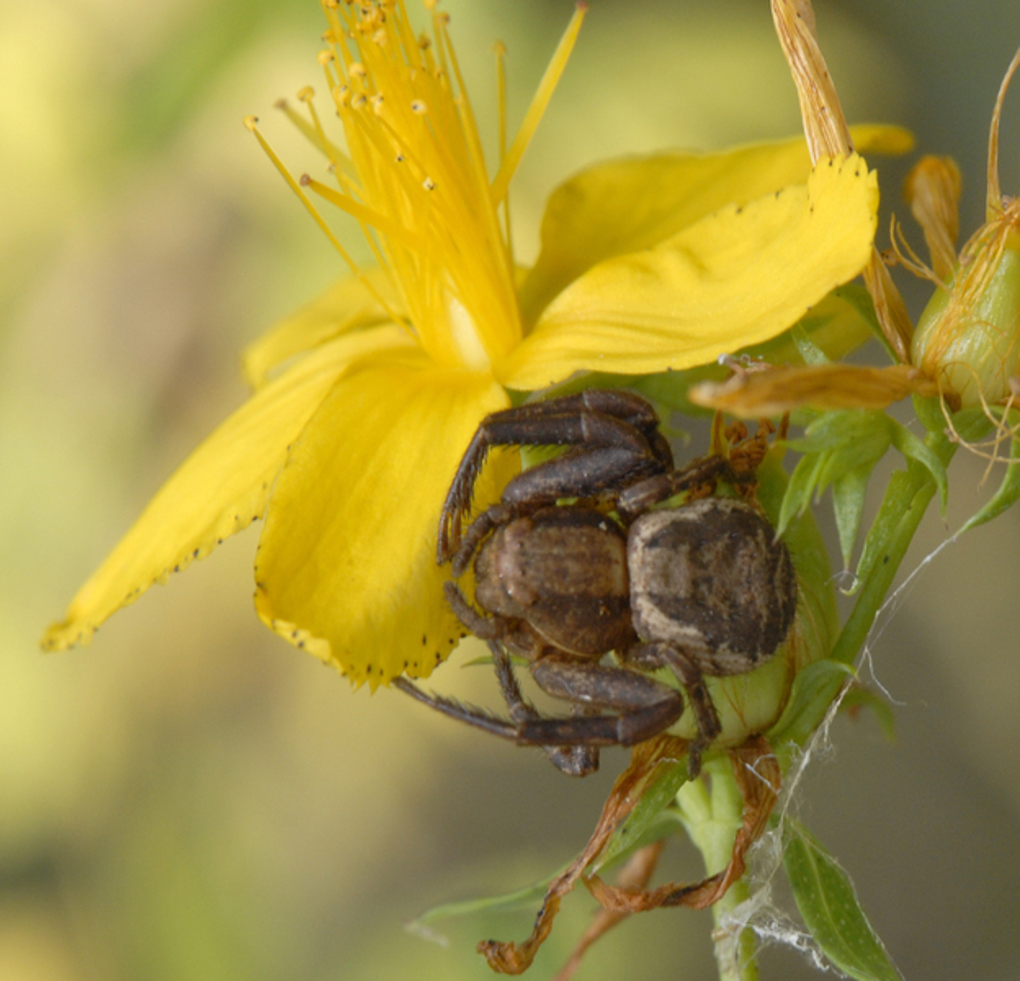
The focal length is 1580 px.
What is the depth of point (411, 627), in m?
0.032
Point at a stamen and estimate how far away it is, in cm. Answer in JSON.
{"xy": [502, 129], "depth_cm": 3.8}
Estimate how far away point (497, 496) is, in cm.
3.4
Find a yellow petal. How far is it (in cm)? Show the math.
Pixel: (662, 201)
Endpoints: (522, 286), (904, 129)
Apparent span = √((904 - 522)² + (286 - 129)²) = 413 px
True span ≈ 1.0 cm
Distance from the camera = focal length · true span / apparent span = 1580 · 1.0 / 413 = 3.8 cm
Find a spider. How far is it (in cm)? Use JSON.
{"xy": [610, 579], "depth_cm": 3.2}
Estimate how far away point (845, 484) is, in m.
0.030
